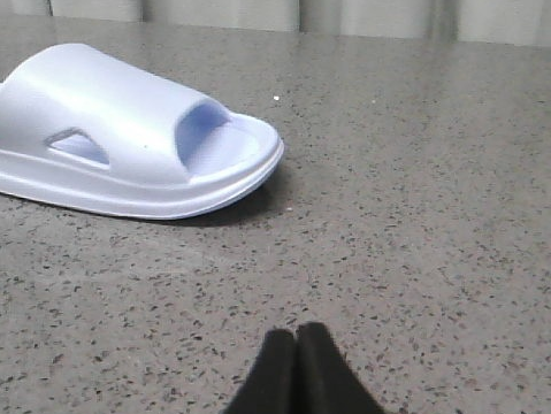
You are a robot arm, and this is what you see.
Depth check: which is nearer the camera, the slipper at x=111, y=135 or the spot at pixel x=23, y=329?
the spot at pixel x=23, y=329
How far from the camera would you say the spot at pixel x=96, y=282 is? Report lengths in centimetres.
23.0 cm
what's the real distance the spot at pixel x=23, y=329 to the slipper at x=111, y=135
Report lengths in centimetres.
9.7 cm
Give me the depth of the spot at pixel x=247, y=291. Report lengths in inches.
8.9 in
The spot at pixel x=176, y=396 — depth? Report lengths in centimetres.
18.1 cm
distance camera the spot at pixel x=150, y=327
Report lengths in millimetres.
208 mm
